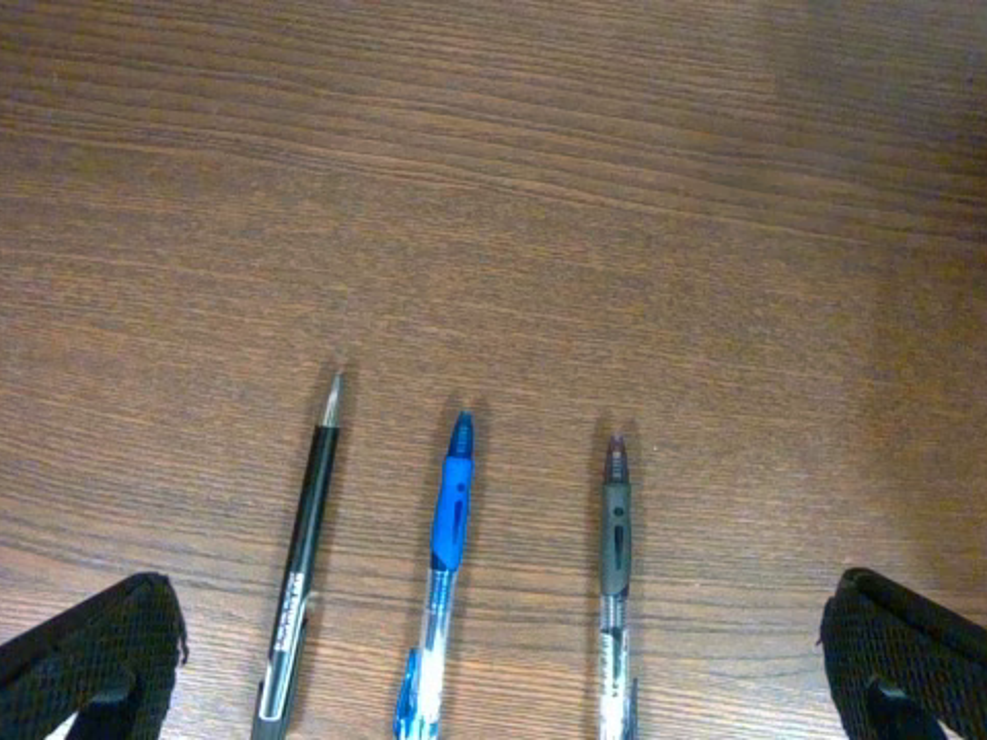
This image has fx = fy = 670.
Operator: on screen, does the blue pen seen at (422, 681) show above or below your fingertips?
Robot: below
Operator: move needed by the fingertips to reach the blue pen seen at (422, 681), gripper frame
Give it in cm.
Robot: left by 3.3; down by 13.6; forward by 9.7
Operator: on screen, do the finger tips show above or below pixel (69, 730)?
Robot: above
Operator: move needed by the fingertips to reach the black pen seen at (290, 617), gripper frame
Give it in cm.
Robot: left by 8.1; down by 11.4; forward by 10.6
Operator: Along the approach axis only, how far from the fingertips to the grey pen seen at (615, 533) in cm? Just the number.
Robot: 12.4
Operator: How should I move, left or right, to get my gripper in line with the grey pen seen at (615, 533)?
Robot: right
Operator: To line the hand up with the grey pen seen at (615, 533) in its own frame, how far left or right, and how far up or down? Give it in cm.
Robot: right by 3.8; down by 8.9
